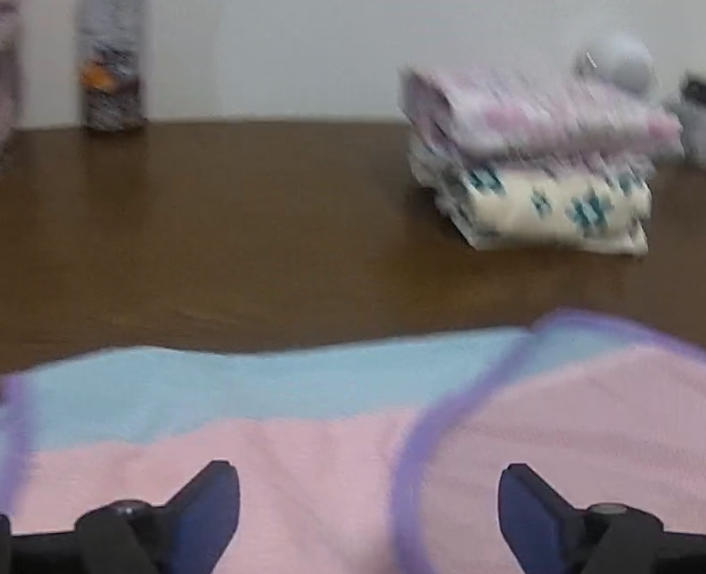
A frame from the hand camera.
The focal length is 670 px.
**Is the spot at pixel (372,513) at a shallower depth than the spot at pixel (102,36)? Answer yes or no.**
yes

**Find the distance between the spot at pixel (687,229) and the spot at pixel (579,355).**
Looks like 0.265 m.

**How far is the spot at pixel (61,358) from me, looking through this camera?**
Estimated at 0.303 m.

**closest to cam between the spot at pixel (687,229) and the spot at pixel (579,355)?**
The spot at pixel (579,355).

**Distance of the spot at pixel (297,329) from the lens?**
The depth is 0.344 m.

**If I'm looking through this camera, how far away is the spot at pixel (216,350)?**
About 0.321 m.

